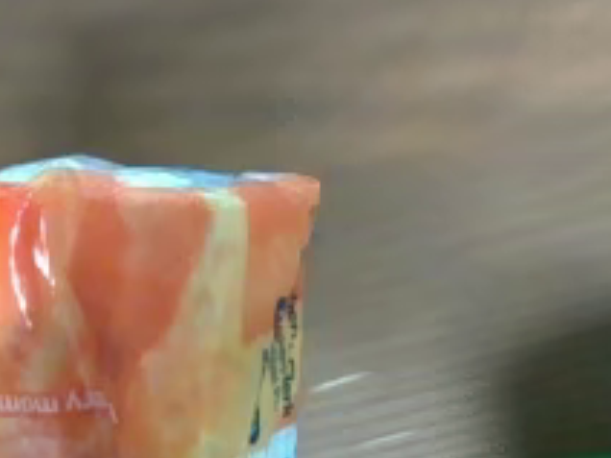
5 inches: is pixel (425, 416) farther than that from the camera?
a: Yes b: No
a
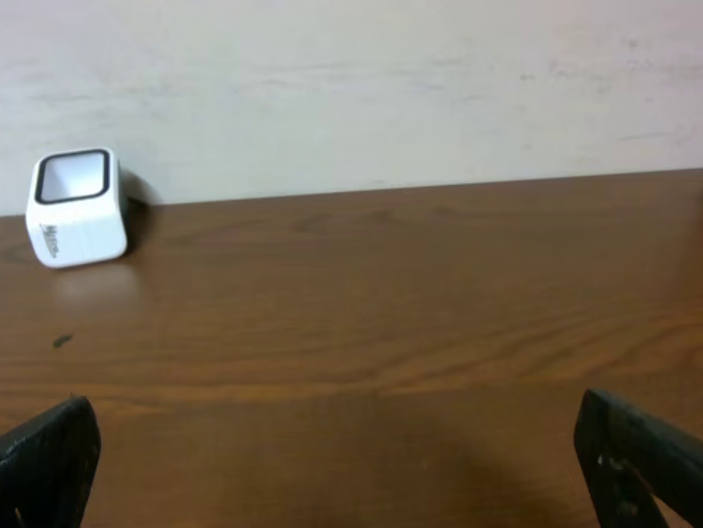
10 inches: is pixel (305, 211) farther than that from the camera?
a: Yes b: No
a
